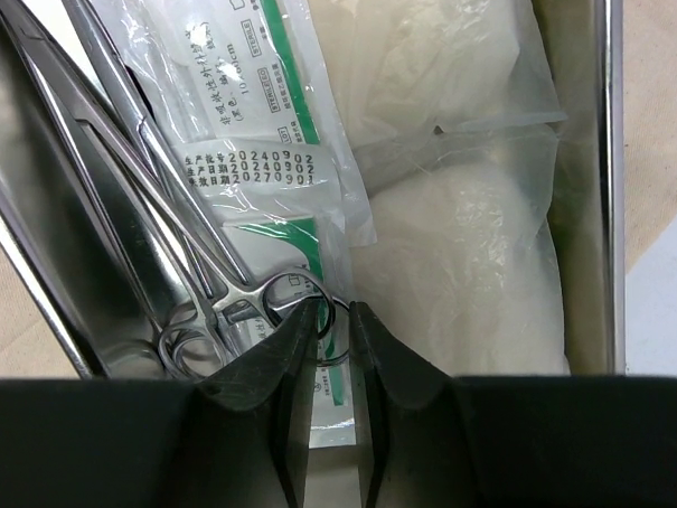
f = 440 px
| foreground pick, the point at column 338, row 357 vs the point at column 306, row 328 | The point at column 306, row 328 |
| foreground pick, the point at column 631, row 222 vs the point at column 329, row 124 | The point at column 329, row 124 |
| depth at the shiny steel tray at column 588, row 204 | 0.135 m |
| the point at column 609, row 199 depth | 0.128 m |
